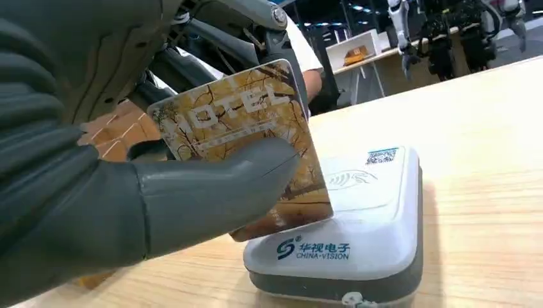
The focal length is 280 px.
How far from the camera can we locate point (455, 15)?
5.382ft

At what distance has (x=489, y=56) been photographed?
165.8cm

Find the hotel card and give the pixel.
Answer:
[247,138]
